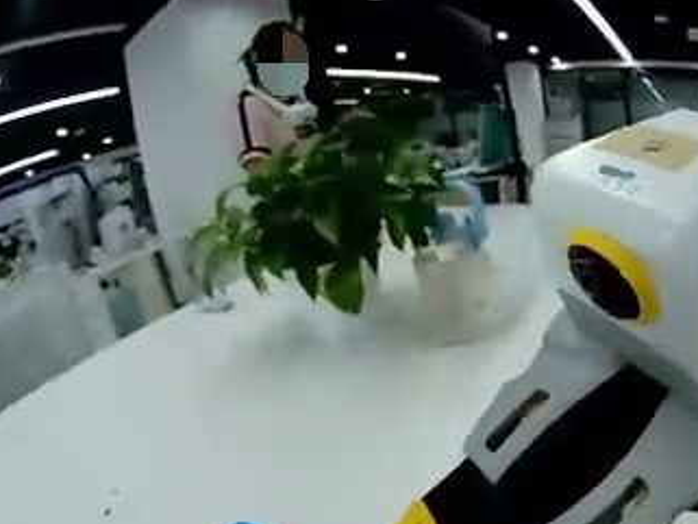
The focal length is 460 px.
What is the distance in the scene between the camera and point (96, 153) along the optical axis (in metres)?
4.315

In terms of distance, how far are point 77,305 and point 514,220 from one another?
1.483m

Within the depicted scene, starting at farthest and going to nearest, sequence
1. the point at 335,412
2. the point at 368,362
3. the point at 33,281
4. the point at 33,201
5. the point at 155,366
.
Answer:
the point at 33,201 → the point at 33,281 → the point at 155,366 → the point at 368,362 → the point at 335,412

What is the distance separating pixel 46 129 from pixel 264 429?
4.905 m

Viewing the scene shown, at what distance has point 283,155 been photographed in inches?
27.52

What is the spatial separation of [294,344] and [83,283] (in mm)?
2041

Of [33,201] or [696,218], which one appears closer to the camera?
[696,218]

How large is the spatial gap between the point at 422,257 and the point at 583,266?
0.532 meters

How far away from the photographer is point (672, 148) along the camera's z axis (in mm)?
81

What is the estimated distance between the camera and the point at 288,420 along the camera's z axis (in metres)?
0.533

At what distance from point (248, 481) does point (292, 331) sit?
0.397 metres

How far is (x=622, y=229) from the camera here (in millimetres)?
79

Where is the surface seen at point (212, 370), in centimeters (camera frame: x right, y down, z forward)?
(-23.1, 17.3, 72.5)

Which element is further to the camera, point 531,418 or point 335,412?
point 335,412

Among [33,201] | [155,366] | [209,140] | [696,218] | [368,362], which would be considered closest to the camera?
[696,218]

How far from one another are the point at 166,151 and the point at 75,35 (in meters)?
1.509

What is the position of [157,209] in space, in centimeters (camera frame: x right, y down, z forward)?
(-147.6, -45.2, 333.5)

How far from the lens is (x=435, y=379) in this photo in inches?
22.05

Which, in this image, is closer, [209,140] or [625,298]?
[625,298]

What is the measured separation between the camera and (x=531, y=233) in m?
1.211

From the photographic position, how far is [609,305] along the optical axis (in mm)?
94

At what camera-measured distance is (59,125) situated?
400.4 cm

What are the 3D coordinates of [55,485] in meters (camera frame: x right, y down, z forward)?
(-0.405, 0.269, 0.468)
